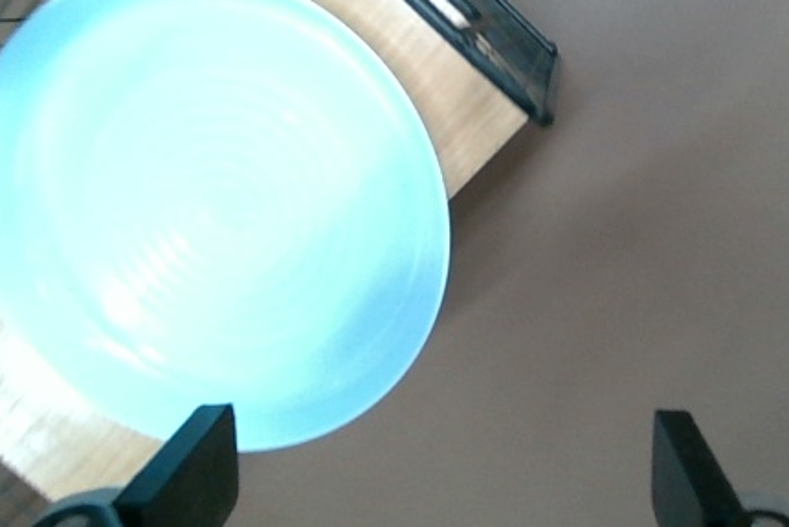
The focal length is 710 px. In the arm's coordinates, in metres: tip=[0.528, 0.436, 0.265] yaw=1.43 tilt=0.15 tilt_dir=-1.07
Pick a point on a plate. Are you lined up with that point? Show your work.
Plate: pixel (202, 186)
Going straight down, the gripper lands at: (528, 179)
Offset right in the picture ≈ -0.116 m
Offset up in the picture ≈ 0.031 m
Picture right, in the arm's axes = (cos(yaw), sin(yaw)) = (cos(1.43), sin(1.43)) = (0.140, 0.990)
Picture up, in the arm's axes = (-sin(yaw), cos(yaw)) = (-0.990, 0.140)
Move = offset right × picture right + offset up × picture up = -0.116 × (0.140, 0.990) + 0.031 × (-0.990, 0.140) = (-0.047, -0.111) m
New position = tip + move = (0.528, 0.436) + (-0.047, -0.111) = (0.481, 0.325) m
Length of the move = √((-0.047)² + (-0.111)²) = 0.121 m
Lined up (within 0.02 m)? 0.121 ≥ 0.02, so no
